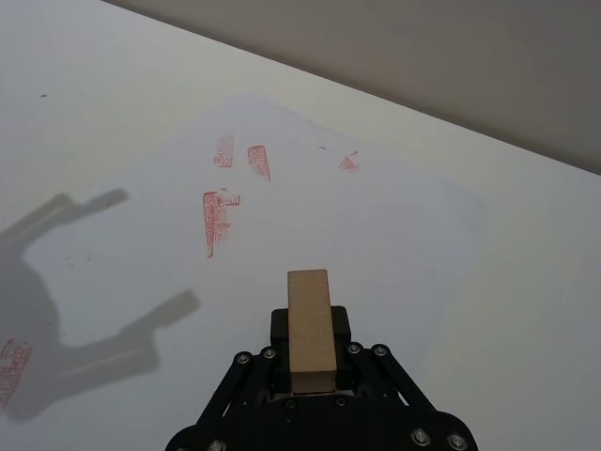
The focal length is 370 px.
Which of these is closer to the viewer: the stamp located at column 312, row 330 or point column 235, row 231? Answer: the stamp located at column 312, row 330
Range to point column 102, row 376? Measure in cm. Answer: ~16.1 cm
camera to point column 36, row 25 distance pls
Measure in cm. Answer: ~30.9 cm
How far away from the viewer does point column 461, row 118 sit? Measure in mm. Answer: ~295 mm
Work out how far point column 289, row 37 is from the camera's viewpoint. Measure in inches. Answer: ~12.3 in
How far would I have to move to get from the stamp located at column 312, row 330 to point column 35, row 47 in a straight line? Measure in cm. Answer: ~31.6 cm
